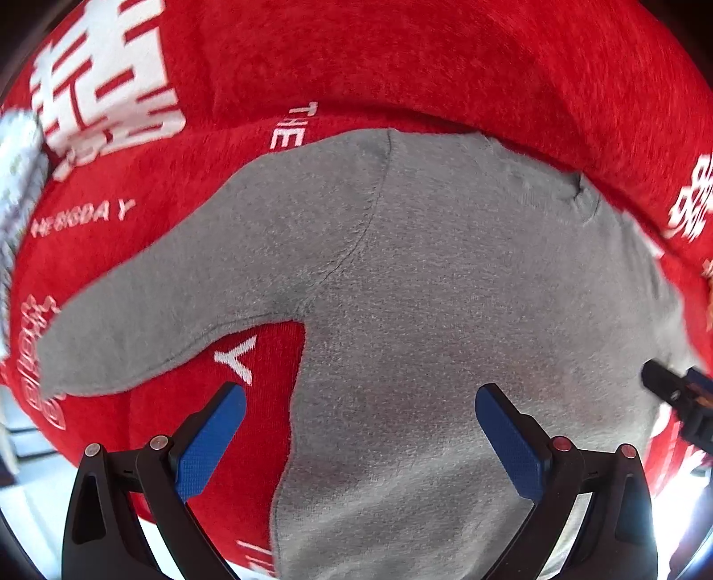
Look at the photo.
What's the depth of the red sofa cover @ 401,67 in this frame? Reply in plain English. If something is missing from the image, reply "missing".
Relative to the camera, the red sofa cover @ 401,67 sits at a depth of 0.170 metres.
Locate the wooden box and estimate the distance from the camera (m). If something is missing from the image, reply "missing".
missing
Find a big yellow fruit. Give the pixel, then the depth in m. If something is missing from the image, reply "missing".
missing
